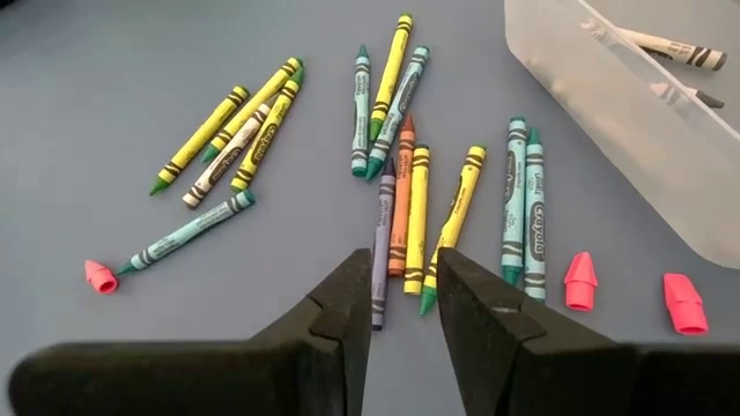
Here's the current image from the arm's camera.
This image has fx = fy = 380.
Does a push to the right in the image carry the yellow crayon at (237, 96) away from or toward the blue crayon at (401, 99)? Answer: Toward
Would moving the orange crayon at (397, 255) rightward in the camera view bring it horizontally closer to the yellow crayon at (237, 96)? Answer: No
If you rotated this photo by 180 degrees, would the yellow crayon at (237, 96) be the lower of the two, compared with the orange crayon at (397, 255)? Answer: Yes
